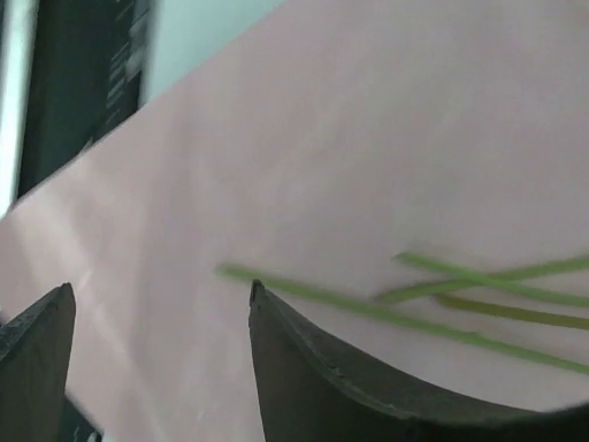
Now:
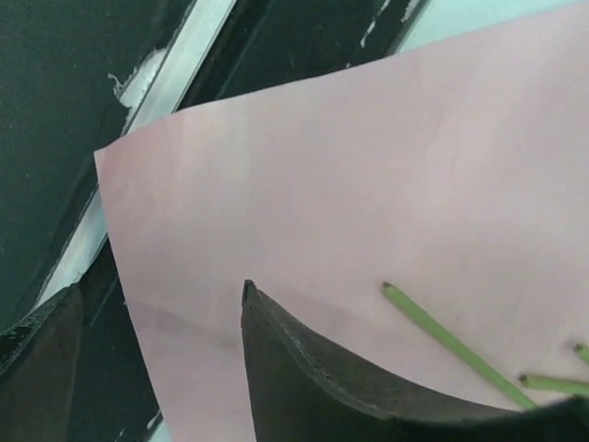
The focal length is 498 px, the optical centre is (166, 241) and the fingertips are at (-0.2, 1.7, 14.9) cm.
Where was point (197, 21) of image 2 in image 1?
[5, 125]
